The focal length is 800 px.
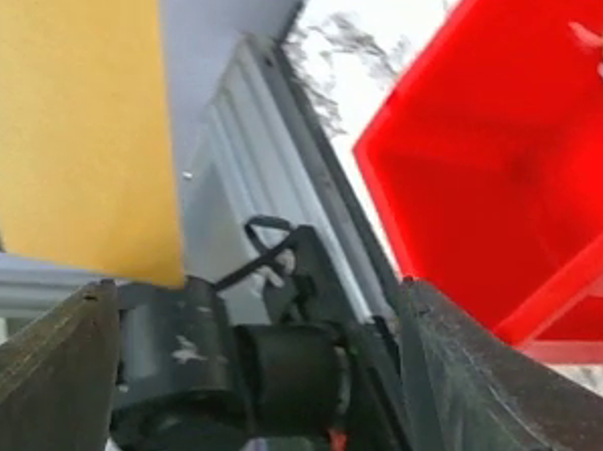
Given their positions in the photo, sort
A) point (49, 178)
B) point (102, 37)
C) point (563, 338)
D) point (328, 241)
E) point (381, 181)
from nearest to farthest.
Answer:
point (102, 37) → point (49, 178) → point (563, 338) → point (381, 181) → point (328, 241)

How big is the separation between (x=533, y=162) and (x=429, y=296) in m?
0.241

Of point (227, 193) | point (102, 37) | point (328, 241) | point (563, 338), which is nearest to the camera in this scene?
point (102, 37)

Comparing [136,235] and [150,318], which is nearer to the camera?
[136,235]

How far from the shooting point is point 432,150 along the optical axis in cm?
33.9

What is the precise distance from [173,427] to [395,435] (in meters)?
0.117

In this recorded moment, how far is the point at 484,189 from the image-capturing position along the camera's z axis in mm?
351

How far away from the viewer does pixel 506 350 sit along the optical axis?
0.106 meters

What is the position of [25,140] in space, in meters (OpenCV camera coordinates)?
(-0.043, -0.013, 0.121)

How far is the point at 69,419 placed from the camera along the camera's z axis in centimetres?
11.5

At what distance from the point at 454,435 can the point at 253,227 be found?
0.429 metres

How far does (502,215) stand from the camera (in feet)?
1.131

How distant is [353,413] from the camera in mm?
447

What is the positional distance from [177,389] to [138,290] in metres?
0.059

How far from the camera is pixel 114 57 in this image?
0.108 m

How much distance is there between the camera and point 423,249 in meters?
0.306

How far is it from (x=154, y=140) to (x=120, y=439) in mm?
301

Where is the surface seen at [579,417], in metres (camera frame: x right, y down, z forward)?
(0.029, 0.020, 0.082)

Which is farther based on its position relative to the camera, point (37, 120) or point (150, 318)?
point (150, 318)

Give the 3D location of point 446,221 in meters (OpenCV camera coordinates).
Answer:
(0.058, -0.002, 0.323)

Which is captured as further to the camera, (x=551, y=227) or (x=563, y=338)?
(x=551, y=227)

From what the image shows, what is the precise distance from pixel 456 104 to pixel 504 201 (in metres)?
0.055

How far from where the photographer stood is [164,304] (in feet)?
1.291
